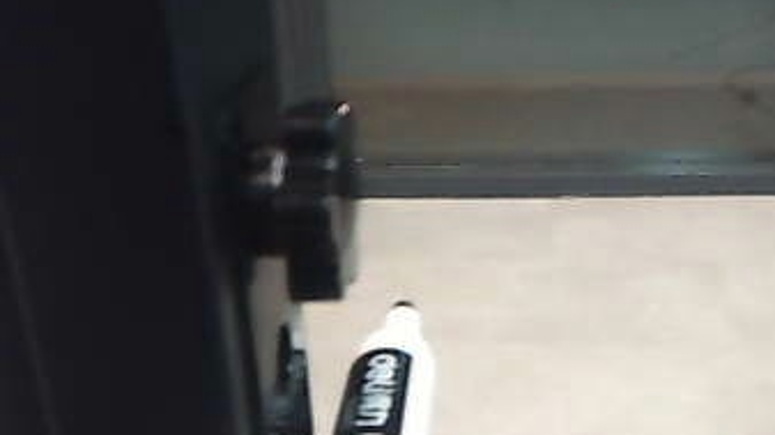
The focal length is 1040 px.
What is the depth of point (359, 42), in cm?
200.7
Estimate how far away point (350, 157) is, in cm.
11.5
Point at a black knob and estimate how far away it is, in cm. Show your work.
Location: (302, 180)
Edge pixels: (298, 105), (311, 298)
Size in pixels = √((311 − 298)² + (298 − 105)²) = 193 px
Physical size ≈ 2.1 cm
Distance from the camera = focal length × physical size ÷ size in pixels = 1040 × 2.1 ÷ 193 = 11.3 cm
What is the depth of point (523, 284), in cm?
187.3
